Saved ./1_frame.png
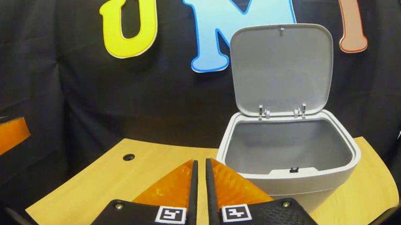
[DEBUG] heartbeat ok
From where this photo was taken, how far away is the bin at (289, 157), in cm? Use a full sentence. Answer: The distance between the lens and the bin at (289, 157) is 37.0cm.
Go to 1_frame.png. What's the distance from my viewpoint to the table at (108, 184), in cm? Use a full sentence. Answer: From where the picture was taken, the table at (108, 184) is about 48.7cm away.
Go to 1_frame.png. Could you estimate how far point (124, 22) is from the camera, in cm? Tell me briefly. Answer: The camera sees point (124, 22) at a depth of 50.5cm.
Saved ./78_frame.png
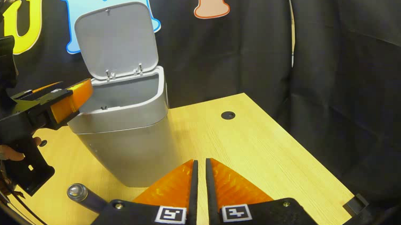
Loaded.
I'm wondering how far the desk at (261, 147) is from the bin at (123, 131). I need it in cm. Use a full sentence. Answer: The distance from the bin at (123, 131) to the desk at (261, 147) is 38.0cm.
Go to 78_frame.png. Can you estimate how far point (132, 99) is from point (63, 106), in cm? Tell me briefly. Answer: Straight-line distance, point (63, 106) to point (132, 99): 27.2cm.
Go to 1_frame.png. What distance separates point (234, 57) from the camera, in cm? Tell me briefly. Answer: Point (234, 57) lies at roughly 28.1cm from the camera.
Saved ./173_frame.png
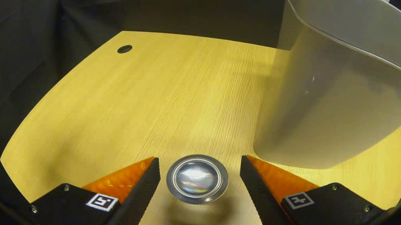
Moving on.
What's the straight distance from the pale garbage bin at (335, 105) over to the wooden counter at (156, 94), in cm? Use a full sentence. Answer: The direct distance between the pale garbage bin at (335, 105) and the wooden counter at (156, 94) works out to 33.4cm.
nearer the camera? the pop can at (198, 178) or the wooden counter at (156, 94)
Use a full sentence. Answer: Of the pop can at (198, 178) and the wooden counter at (156, 94), the shallower in depth is the pop can.
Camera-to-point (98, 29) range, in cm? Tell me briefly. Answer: Looking through the camera, point (98, 29) is about 58.5cm away.
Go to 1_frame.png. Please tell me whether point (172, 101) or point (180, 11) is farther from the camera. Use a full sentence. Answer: Between point (172, 101) and point (180, 11), the more distant from the lens is point (172, 101).
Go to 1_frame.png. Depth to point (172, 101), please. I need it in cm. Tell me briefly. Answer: The distance between the lens and point (172, 101) is 59.7cm.
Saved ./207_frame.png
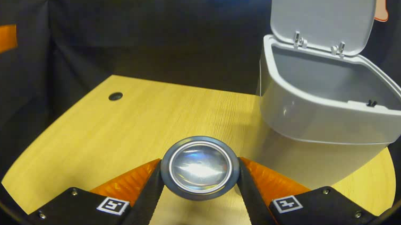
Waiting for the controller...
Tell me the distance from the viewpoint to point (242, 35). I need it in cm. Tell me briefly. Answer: The estimated depth of point (242, 35) from the camera is 40.8cm.
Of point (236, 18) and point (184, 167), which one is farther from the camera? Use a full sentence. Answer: Of point (184, 167) and point (236, 18), the more remote from the camera is point (236, 18).
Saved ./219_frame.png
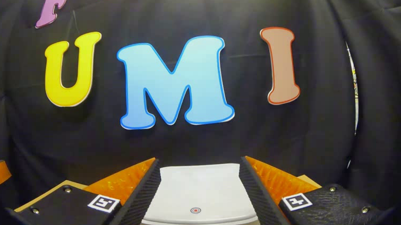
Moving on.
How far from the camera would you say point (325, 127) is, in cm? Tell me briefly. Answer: Point (325, 127) has a depth from the camera of 54.1cm.
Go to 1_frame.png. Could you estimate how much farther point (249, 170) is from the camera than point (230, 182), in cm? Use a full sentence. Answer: The depth offset of point (249, 170) relative to point (230, 182) is 31.2cm.
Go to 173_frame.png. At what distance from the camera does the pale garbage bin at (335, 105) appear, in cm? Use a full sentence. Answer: The pale garbage bin at (335, 105) is at a depth of 12.1cm.
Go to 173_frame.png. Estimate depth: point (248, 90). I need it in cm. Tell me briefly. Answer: From the lens, point (248, 90) is about 35.7cm away.
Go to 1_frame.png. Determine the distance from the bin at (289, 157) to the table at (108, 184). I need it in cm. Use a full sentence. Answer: Taking depth into account, the bin at (289, 157) and the table at (108, 184) are 57.1cm apart.
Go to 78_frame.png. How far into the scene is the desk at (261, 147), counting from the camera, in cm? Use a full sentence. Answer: Looking through the camera, the desk at (261, 147) is about 47.5cm away.
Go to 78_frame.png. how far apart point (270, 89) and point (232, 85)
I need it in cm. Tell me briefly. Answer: Going straight from point (270, 89) to point (232, 85) covers 18.9cm.
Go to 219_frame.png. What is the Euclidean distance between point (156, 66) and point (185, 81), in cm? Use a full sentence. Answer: The direct distance between point (156, 66) and point (185, 81) works out to 10.1cm.
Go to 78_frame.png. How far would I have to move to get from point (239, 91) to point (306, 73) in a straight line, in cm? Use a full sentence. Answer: A straight line from point (239, 91) to point (306, 73) would be 31.9cm long.
